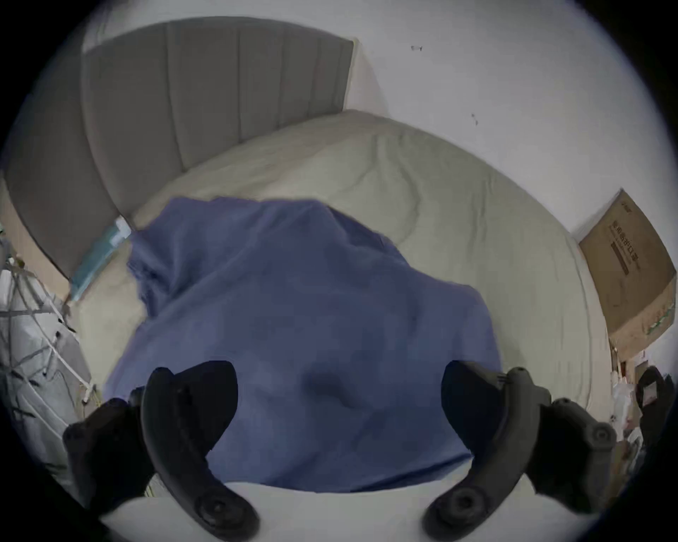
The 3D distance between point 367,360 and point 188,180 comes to 404 millimeters.
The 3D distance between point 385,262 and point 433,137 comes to 788 millimeters.
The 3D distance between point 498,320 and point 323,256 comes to 233 millimeters.
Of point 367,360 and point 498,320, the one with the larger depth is point 498,320.
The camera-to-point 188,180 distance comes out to 275 millimeters.
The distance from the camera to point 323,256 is 197 millimeters.
